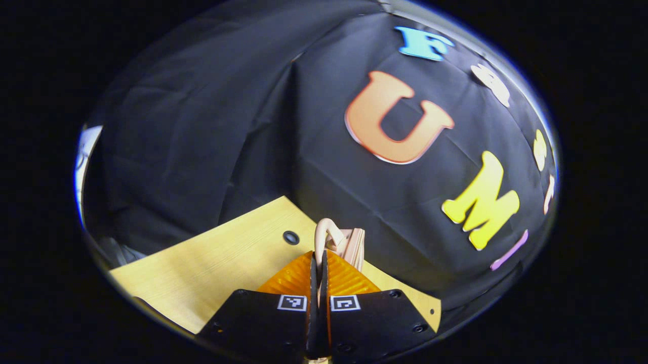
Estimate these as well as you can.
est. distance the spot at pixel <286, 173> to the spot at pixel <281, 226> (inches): 8.5
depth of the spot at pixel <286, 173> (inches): 21.8
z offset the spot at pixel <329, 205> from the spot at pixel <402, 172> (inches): 3.6
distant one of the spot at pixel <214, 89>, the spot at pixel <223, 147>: spot at pixel <223, 147>
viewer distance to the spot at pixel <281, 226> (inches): 17.3
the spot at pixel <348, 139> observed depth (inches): 18.2
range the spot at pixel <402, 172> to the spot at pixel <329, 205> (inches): 10.2
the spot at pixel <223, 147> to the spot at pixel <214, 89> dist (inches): 9.5
